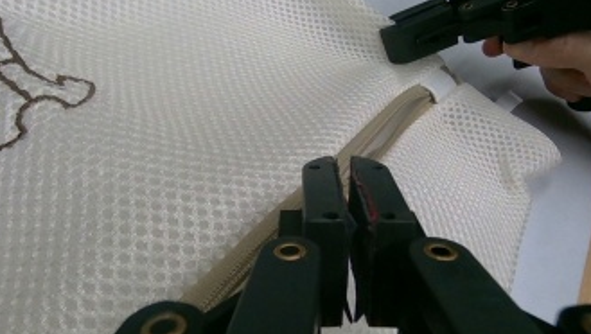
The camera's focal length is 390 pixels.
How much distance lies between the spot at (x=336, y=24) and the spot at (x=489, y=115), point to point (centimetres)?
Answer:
Roughly 10 centimetres in a straight line.
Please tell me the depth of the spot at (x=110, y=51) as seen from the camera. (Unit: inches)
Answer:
I'd say 7 inches.
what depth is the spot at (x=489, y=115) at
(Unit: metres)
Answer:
About 0.21 metres.
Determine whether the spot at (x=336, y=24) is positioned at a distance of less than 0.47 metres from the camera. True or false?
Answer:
true
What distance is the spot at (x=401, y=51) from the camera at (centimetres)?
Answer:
Somewhere near 23 centimetres.
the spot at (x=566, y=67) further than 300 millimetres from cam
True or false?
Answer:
false
